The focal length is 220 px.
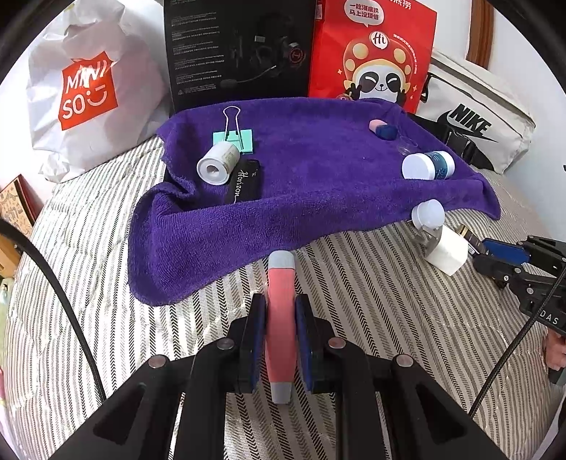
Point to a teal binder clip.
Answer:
[233, 139]

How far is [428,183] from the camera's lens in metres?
0.154

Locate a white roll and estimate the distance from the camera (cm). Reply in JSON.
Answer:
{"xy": [217, 163], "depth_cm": 17.0}

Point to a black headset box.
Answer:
(239, 46)

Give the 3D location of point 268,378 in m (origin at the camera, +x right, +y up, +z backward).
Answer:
(-0.007, -0.074, -0.093)

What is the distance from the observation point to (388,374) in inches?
2.40

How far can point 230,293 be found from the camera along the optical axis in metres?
0.127

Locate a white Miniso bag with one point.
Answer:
[83, 90]

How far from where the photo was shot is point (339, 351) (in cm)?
7.0

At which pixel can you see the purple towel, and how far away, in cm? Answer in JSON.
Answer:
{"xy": [319, 173], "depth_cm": 20.3}

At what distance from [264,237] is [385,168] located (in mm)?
167

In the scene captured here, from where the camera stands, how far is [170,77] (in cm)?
22.8

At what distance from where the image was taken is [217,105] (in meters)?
0.245

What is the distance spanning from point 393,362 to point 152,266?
13.3cm

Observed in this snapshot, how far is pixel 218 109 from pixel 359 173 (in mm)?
189

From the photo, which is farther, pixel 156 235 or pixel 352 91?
pixel 352 91

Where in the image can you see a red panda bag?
(374, 50)

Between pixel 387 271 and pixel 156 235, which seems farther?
pixel 387 271

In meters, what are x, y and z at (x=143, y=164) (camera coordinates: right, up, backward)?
(-0.169, 0.082, -0.224)

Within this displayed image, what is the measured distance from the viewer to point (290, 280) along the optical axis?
0.123 m

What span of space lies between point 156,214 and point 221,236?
41 millimetres

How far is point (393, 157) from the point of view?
24.2cm
